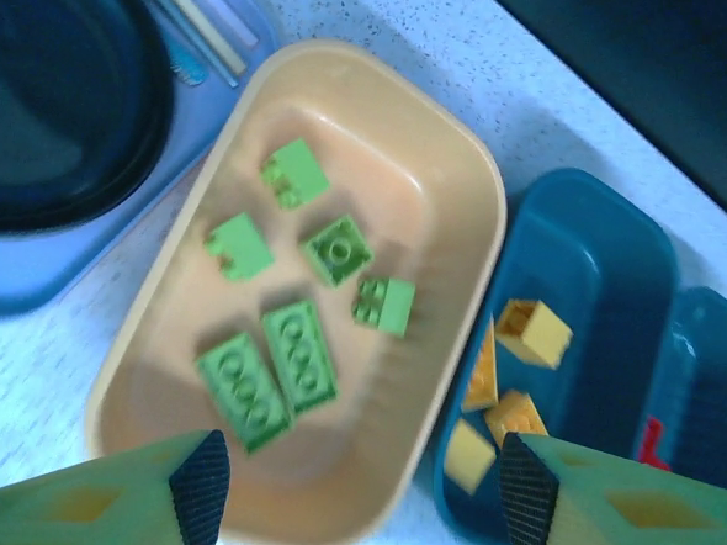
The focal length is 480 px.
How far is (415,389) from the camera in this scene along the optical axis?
0.288 meters

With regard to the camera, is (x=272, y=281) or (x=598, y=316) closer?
(x=272, y=281)

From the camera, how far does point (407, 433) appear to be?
0.894 feet

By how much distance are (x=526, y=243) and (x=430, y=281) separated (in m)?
0.105

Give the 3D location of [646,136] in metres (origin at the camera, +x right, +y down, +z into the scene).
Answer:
(0.261, -0.126, 0.445)

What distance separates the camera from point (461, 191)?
307 millimetres

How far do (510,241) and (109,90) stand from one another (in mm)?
233

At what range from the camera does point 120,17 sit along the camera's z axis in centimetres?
23.2

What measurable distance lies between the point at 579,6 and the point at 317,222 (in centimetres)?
25.1

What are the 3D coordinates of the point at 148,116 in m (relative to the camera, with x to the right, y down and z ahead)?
(-0.109, -0.079, 0.242)

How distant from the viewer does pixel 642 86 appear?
396 millimetres

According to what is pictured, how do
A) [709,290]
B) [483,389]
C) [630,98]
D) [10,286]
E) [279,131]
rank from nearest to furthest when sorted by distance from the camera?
[10,286], [279,131], [483,389], [709,290], [630,98]

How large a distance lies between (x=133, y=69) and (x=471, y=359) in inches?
9.26

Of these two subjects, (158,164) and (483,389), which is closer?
(158,164)

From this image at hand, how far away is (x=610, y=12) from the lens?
345 mm

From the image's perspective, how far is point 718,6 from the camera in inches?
12.37

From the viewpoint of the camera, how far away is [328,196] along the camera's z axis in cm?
30.0

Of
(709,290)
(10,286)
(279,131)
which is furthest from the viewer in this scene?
(709,290)

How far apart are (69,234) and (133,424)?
0.103 m

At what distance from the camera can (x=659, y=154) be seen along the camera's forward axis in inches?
17.96

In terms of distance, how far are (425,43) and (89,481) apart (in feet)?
1.120

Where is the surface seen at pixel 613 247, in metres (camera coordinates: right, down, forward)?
(0.197, -0.020, 0.379)

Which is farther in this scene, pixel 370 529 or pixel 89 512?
pixel 370 529
